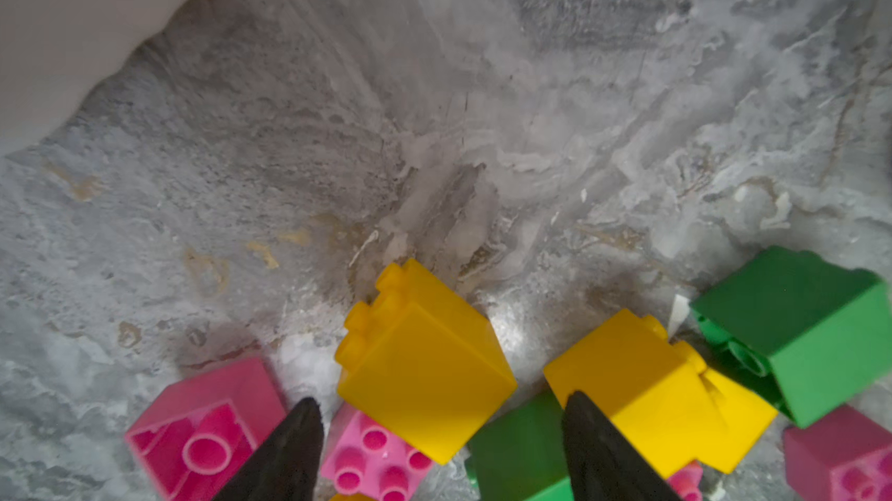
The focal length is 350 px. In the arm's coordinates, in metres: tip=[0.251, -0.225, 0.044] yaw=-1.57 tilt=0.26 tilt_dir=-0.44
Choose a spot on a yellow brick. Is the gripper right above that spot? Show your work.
Yellow brick: at (425, 376)
Spot straight below the gripper: (435, 407)
Error right in the image ≈ -0.003 m
Error up in the image ≈ 0.010 m
Image right, in the arm's axes = (cos(yaw), sin(yaw)) = (cos(-1.57), sin(-1.57)) = (0.001, -1.000)
Image up, in the arm's axes = (-sin(yaw), cos(yaw)) = (1.000, 0.001)
Move = error right × image right + error up × image up = -0.003 × (0.001, -1.000) + 0.010 × (1.000, 0.001) = (0.010, 0.003) m
New position = tip + move = (0.251, -0.225) + (0.010, 0.003) = (0.261, -0.222) m
Distance to move = √(0.010² + 0.003²) = 0.010 m
Lined up (within 0.02 m)? 0.010 < 0.02, so yes
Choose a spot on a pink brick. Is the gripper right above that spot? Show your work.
Pink brick: at (373, 465)
Spot straight below the gripper: (435, 407)
Error right in the image ≈ -0.019 m
Error up in the image ≈ -0.029 m
Image right, in the arm's axes = (cos(yaw), sin(yaw)) = (cos(-1.57), sin(-1.57)) = (0.001, -1.000)
Image up, in the arm's axes = (-sin(yaw), cos(yaw)) = (1.000, 0.001)
Move = error right × image right + error up × image up = -0.019 × (0.001, -1.000) + (-0.029) × (1.000, 0.001) = (-0.029, 0.019) m
New position = tip + move = (0.251, -0.225) + (-0.029, 0.019) = (0.222, -0.206) m
Distance to move = √((-0.029)² + 0.019²) = 0.035 m
Lined up (within 0.02 m)? 0.035 ≥ 0.02, so no
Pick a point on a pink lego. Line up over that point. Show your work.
Pink lego: at (198, 432)
Spot straight below the gripper: (435, 407)
Error right in the image ≈ -0.069 m
Error up in the image ≈ -0.011 m
Image right, in the arm's axes = (cos(yaw), sin(yaw)) = (cos(-1.57), sin(-1.57)) = (0.001, -1.000)
Image up, in the arm's axes = (-sin(yaw), cos(yaw)) = (1.000, 0.001)
Move = error right × image right + error up × image up = -0.069 × (0.001, -1.000) + (-0.011) × (1.000, 0.001) = (-0.011, 0.069) m
New position = tip + move = (0.251, -0.225) + (-0.011, 0.069) = (0.240, -0.156) m
Distance to move = √((-0.011)² + 0.069²) = 0.070 m
Lined up already (within 0.02 m)? 0.070 ≥ 0.02, so no
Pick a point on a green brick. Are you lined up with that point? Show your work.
Green brick: at (799, 325)
Spot straight below the gripper: (435, 407)
Error right in the image ≈ 0.111 m
Error up in the image ≈ 0.016 m
Image right, in the arm's axes = (cos(yaw), sin(yaw)) = (cos(-1.57), sin(-1.57)) = (0.001, -1.000)
Image up, in the arm's axes = (-sin(yaw), cos(yaw)) = (1.000, 0.001)
Move = error right × image right + error up × image up = 0.111 × (0.001, -1.000) + 0.016 × (1.000, 0.001) = (0.016, -0.111) m
New position = tip + move = (0.251, -0.225) + (0.016, -0.111) = (0.267, -0.336) m
Distance to move = √(0.016² + (-0.111)²) = 0.112 m
Lined up (within 0.02 m)? 0.112 ≥ 0.02, so no
